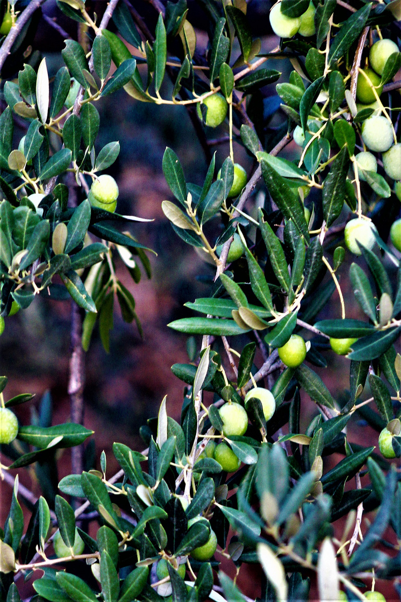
1. How wide do my fingers need to spread to hold the unripe green olive near 377,134, in centimeters?
~1.7 cm
2. How much jaw opening does the thin twig near 357,520 require, in centimeters?
~0.3 cm
3. Tell me the width of the dark green leaf near 335,187 in the real world. Give it in centimeters.
~1.2 cm
4. How long would the dark green leaf near 335,187 be if I held it up to a ruler, in centimeters?
~5.6 cm
